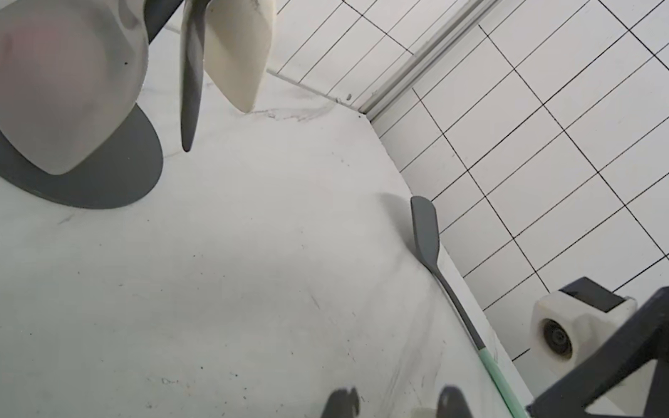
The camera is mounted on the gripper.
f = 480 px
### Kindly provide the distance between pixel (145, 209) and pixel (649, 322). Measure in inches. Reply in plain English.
12.6 inches

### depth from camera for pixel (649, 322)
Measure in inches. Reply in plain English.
Looks like 6.7 inches.

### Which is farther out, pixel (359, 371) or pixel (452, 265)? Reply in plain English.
Pixel (452, 265) is deeper.

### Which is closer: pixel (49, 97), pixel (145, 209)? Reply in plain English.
Pixel (49, 97) is closer to the camera.

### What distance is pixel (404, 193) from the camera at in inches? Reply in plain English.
It's 31.2 inches away.

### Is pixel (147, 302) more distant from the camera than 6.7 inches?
yes

